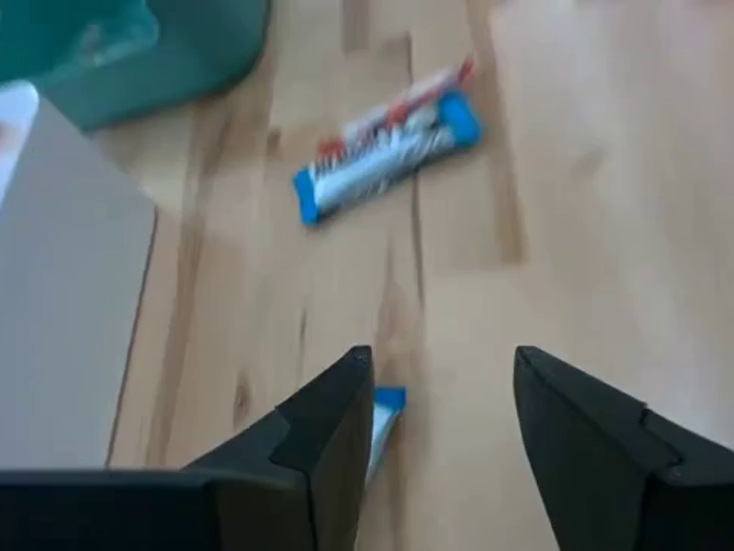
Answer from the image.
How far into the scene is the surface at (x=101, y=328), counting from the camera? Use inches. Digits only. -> 9.3
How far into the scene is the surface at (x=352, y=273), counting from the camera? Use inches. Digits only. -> 8.8
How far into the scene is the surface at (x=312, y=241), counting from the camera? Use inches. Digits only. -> 9.5
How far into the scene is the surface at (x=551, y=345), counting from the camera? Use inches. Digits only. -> 7.0
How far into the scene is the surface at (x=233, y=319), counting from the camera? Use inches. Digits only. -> 9.4
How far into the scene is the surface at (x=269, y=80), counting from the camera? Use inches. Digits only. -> 12.1
